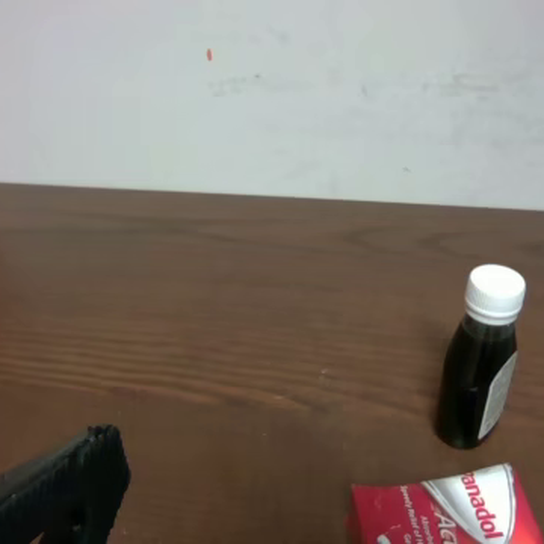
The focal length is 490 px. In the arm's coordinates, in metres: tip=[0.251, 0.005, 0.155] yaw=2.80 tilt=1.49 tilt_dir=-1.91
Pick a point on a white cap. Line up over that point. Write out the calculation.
White cap: at (496, 284)
Going straight down, the gripper lands: below the picture
Gap right in the picture ≈ 0.080 m
Gap up in the picture ≈ 0.153 m
Picture right, in the arm's axes = (cos(yaw), sin(yaw)) = (cos(2.80), sin(2.80)) = (-0.942, 0.335)
Picture up, in the arm's axes = (-sin(yaw), cos(yaw)) = (-0.335, -0.942)
Move = gap right × picture right + gap up × picture up = 0.080 × (-0.942, 0.335) + 0.153 × (-0.335, -0.942) = (-0.127, -0.117) m
New position = tip + move = (0.251, 0.005) + (-0.127, -0.117) = (0.124, -0.112) m
Distance to move = √((-0.127)² + (-0.117)²) = 0.173 m
Lined up already (within 0.02 m)? 0.173 ≥ 0.02, so no
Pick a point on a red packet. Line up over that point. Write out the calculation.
Red packet: at (466, 508)
Going straight down, the gripper lands: below the picture
Gap right in the picture ≈ 0.062 m
Gap up in the picture ≈ 0.076 m
Picture right, in the arm's axes = (cos(yaw), sin(yaw)) = (cos(2.80), sin(2.80)) = (-0.942, 0.335)
Picture up, in the arm's axes = (-sin(yaw), cos(yaw)) = (-0.335, -0.942)
Move = gap right × picture right + gap up × picture up = 0.062 × (-0.942, 0.335) + 0.076 × (-0.335, -0.942) = (-0.084, -0.051) m
New position = tip + move = (0.251, 0.005) + (-0.084, -0.051) = (0.167, -0.046) m
Distance to move = √((-0.084)² + (-0.051)²) = 0.098 m
Lined up already (within 0.02 m)? 0.098 ≥ 0.02, so no
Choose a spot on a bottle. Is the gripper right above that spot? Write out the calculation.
Bottle: at (482, 349)
Going straight down, the gripper lands: below the picture
Gap right in the picture ≈ 0.078 m
Gap up in the picture ≈ 0.144 m
Picture right, in the arm's axes = (cos(yaw), sin(yaw)) = (cos(2.80), sin(2.80)) = (-0.942, 0.335)
Picture up, in the arm's axes = (-sin(yaw), cos(yaw)) = (-0.335, -0.942)
Move = gap right × picture right + gap up × picture up = 0.078 × (-0.942, 0.335) + 0.144 × (-0.335, -0.942) = (-0.122, -0.110) m
New position = tip + move = (0.251, 0.005) + (-0.122, -0.110) = (0.129, -0.105) m
Distance to move = √((-0.122)² + (-0.110)²) = 0.164 m
Lined up (within 0.02 m)? 0.164 ≥ 0.02, so no
